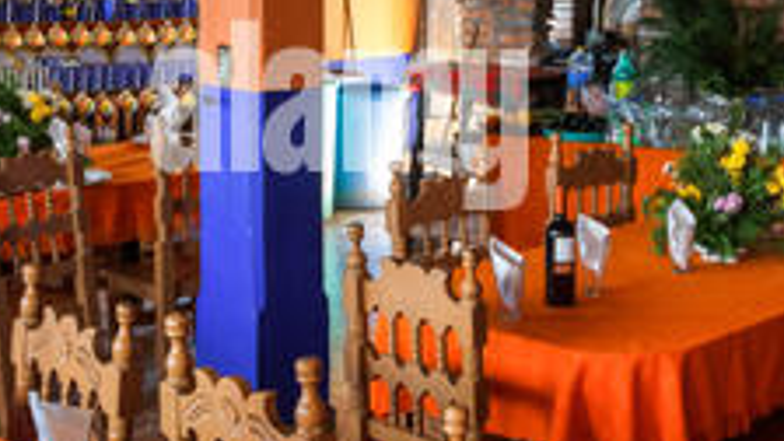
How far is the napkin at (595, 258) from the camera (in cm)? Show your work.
Edges: (593, 218), (593, 294)
Actual span ≈ 19.5 cm
Apparent span = 294 - 218 = 76 px
Focal length ≈ 1330 px
Depth = focal length · actual span / apparent span = 1330 · 19.5 / 76 = 341.2 cm
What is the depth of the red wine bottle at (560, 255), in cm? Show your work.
Edges: (561, 213), (560, 307)
Actual span ≈ 23.2 cm
Apparent span = √((561 - 560)² + (307 - 213)²) = 94 px
Depth = focal length · actual span / apparent span = 1330 · 23.2 / 94 = 328.3 cm
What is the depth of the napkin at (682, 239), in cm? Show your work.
Edges: (681, 199), (681, 270)
Actual span ≈ 19.8 cm
Apparent span = 270 - 199 = 71 px
Depth = focal length · actual span / apparent span = 1330 · 19.8 / 71 = 370.9 cm
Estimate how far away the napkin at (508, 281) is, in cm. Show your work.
Edges: (506, 243), (506, 312)
Actual span ≈ 16.6 cm
Apparent span = 312 - 243 = 69 px
Depth = focal length · actual span / apparent span = 1330 · 16.6 / 69 = 320.0 cm
